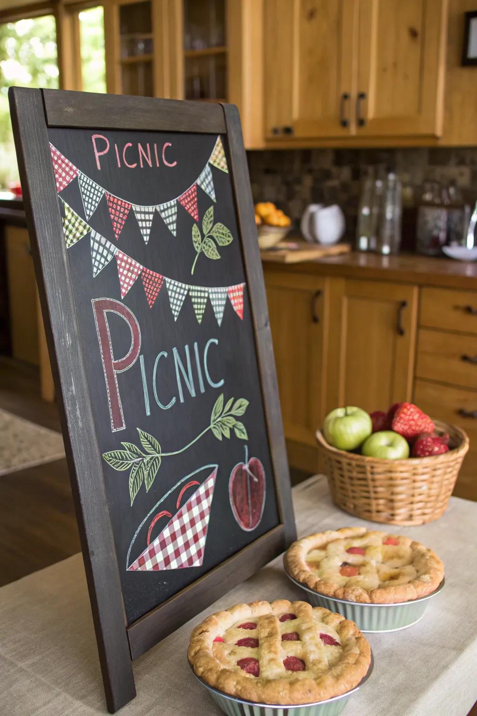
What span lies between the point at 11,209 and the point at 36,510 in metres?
2.74

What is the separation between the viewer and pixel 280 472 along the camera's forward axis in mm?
1015

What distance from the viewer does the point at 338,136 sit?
3094 mm

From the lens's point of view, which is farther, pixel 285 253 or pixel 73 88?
pixel 73 88

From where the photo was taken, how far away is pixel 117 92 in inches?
151

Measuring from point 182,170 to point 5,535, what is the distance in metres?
2.06

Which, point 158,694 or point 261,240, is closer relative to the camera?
point 158,694

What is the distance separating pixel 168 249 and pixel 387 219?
8.30 ft

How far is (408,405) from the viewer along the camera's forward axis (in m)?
1.18

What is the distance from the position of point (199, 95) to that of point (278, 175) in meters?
0.60

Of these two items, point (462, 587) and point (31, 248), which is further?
point (462, 587)

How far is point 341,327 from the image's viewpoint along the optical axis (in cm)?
293

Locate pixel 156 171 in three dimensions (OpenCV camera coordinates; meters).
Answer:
(-0.10, -0.22, 0.83)

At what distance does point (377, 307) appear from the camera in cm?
279

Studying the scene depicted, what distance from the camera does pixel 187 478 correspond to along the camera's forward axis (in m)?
0.85

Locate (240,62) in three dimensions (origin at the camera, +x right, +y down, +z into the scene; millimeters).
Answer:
(7, -1357, 3248)

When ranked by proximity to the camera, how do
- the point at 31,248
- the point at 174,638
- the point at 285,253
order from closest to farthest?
1. the point at 31,248
2. the point at 174,638
3. the point at 285,253

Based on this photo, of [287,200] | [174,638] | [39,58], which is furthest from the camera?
[39,58]

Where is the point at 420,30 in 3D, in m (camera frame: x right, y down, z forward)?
(0.71, -1.27, 2.76)

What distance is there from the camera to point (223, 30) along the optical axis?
334 centimetres

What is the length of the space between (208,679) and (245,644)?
0.08 metres

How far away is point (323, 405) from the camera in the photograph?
10.1 feet

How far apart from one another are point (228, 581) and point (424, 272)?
1.93 m
